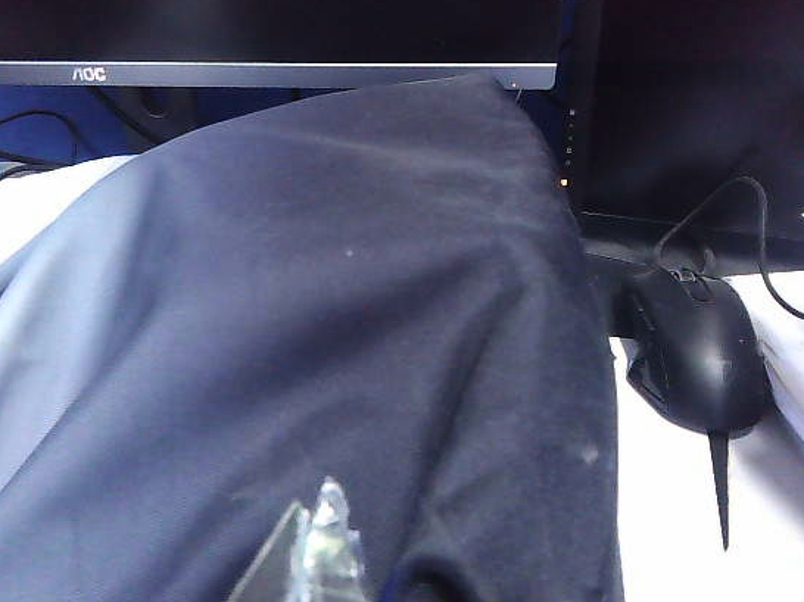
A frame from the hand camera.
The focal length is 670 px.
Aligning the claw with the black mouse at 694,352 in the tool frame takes 186 millimetres to the right and 166 millimetres down.
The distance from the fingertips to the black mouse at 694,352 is 342 millimetres.
